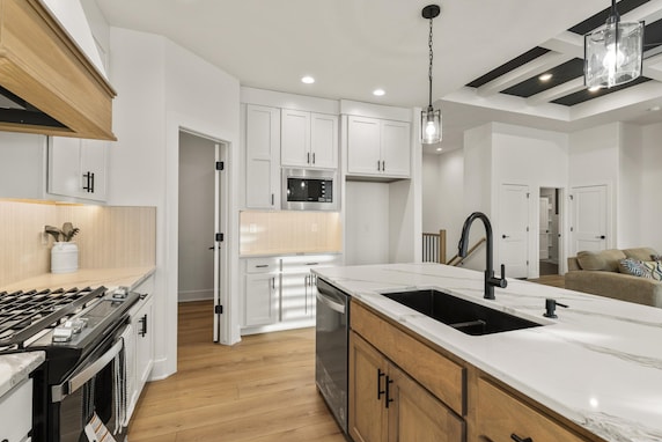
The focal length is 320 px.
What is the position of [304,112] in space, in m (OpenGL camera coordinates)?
(-0.32, 1.36, -4.04)

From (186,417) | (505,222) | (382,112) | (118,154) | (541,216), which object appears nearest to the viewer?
(186,417)

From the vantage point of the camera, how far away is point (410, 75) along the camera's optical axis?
11.5ft

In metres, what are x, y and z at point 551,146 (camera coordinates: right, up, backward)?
(4.56, 1.54, -6.44)

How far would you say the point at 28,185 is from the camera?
1716 mm

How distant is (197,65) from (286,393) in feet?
9.94

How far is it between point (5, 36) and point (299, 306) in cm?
344

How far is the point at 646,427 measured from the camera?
54 cm

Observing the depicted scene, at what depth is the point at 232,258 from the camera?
346 centimetres

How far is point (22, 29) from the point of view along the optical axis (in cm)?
92

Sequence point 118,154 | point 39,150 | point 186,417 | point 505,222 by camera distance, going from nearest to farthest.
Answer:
1. point 39,150
2. point 186,417
3. point 118,154
4. point 505,222

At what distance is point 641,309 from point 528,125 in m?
5.85

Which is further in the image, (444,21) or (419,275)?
(444,21)

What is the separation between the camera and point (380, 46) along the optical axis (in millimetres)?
2941

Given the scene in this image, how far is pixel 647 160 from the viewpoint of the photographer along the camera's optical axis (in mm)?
5903

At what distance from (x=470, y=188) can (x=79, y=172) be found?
6224 millimetres

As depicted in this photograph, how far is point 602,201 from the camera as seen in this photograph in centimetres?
600

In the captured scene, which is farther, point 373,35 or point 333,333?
point 373,35

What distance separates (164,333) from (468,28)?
3618 mm

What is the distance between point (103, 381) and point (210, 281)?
4.08 meters

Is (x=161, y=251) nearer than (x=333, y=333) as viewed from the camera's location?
No

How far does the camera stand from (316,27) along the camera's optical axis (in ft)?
8.75

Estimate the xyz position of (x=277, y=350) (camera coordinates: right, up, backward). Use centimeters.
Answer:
(-54, -132, -330)
